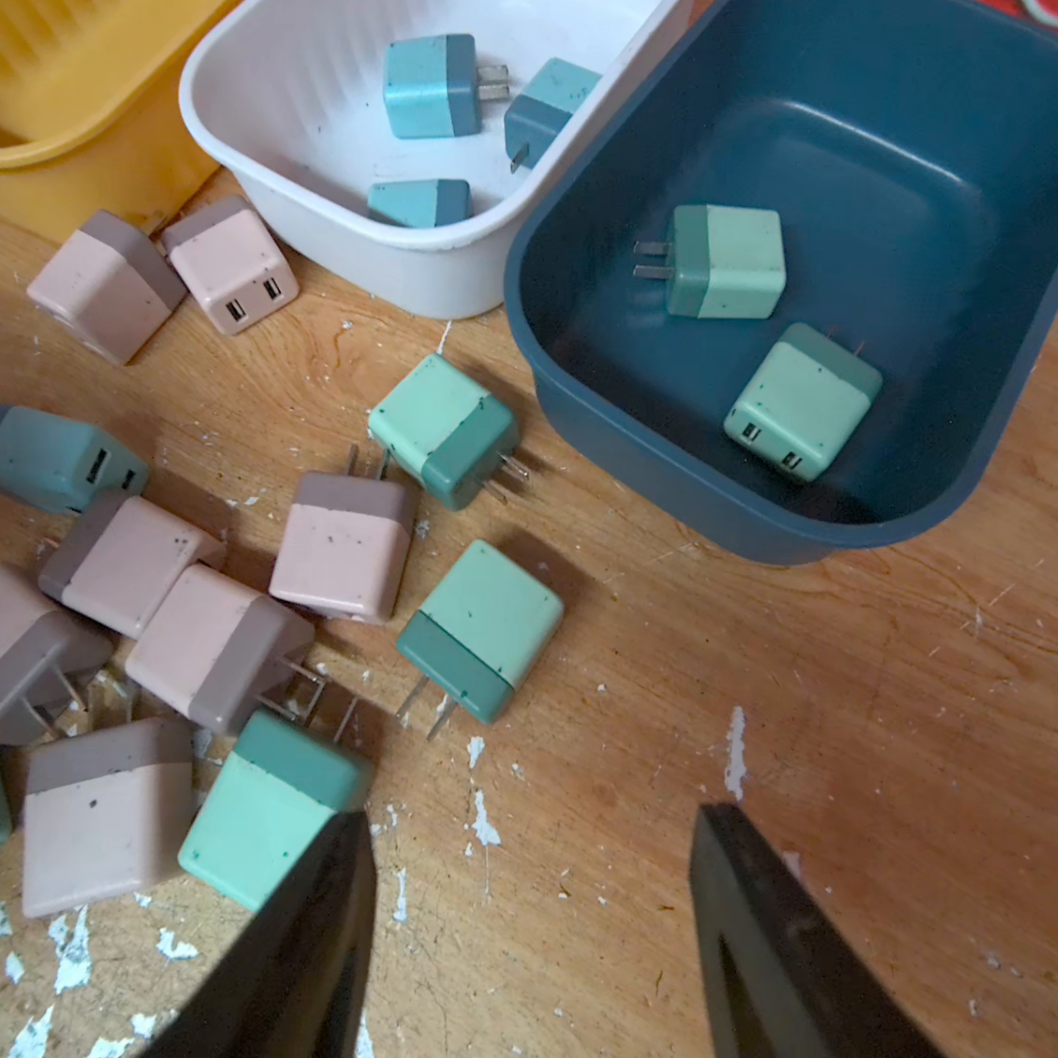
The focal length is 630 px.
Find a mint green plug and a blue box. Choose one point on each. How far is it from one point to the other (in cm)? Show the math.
Mint green plug: pixel (810, 392), depth ~ 23.8 cm
Blue box: pixel (860, 104), depth ~ 31.3 cm
Gap across the image ~ 15.5 cm
Depth gap = 31.3 - 23.8 = 7.5 cm
Total distance = sqrt(gap across the image**2 + depth gap**2) = sqrt(15.5**2 + 7.5**2) = 17.2 cm
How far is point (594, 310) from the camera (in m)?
0.285
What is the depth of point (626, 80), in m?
0.264
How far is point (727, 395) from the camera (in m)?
0.270
